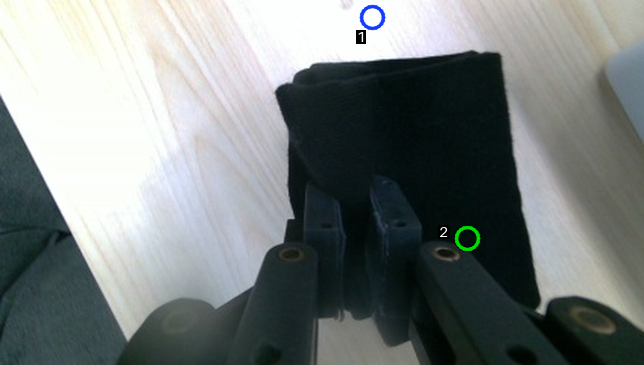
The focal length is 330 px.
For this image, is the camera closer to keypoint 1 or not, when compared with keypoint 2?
No.
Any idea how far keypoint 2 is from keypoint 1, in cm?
9.1 cm.
